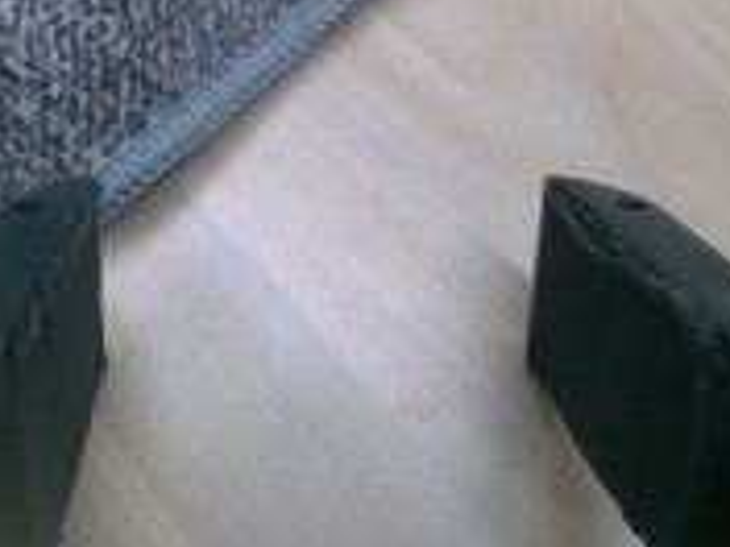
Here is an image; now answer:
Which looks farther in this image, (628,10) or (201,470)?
(628,10)

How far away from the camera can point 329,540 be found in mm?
102

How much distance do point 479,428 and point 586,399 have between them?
0.079 ft

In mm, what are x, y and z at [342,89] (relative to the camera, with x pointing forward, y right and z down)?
(126, -4, -26)

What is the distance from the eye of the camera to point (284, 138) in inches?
4.81

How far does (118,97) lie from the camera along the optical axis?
104mm

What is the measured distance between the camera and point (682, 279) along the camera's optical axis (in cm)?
7.6

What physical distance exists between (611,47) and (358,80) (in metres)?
0.037

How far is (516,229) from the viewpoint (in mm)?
119

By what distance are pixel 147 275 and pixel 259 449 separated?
0.026m

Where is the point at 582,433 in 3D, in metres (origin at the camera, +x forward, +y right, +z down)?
(0.097, 0.021, 0.016)

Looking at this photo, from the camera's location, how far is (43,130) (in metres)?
0.101

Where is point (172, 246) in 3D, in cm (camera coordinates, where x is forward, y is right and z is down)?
(11.5, -2.5, -0.4)

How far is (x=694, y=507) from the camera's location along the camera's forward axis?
75 millimetres

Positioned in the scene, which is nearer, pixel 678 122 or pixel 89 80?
pixel 89 80

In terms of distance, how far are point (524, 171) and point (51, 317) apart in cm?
7.0

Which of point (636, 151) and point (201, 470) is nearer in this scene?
point (201, 470)

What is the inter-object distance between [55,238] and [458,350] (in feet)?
0.172

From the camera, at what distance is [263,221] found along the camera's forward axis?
4.61 inches

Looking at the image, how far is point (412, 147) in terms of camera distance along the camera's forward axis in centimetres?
12.3

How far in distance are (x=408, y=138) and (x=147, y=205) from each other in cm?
3.7
